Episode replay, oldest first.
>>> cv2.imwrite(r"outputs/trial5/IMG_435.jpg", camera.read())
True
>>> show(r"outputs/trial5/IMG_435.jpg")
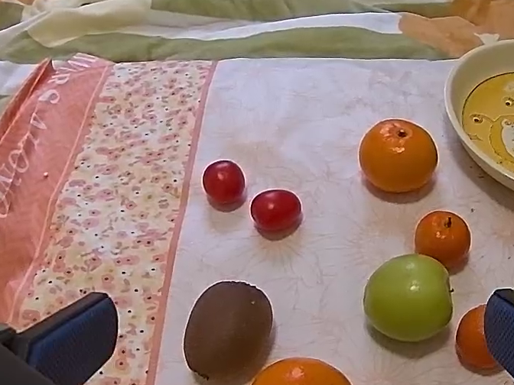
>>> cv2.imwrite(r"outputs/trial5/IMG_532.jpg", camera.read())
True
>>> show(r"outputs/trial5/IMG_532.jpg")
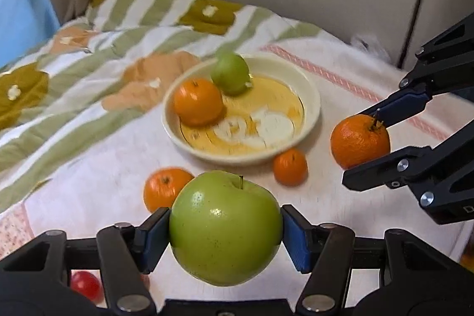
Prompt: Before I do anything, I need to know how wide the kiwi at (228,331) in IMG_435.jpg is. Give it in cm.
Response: 5cm

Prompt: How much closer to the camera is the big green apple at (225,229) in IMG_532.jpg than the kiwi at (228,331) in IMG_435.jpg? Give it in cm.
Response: 20cm

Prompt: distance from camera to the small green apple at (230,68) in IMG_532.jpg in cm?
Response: 40cm

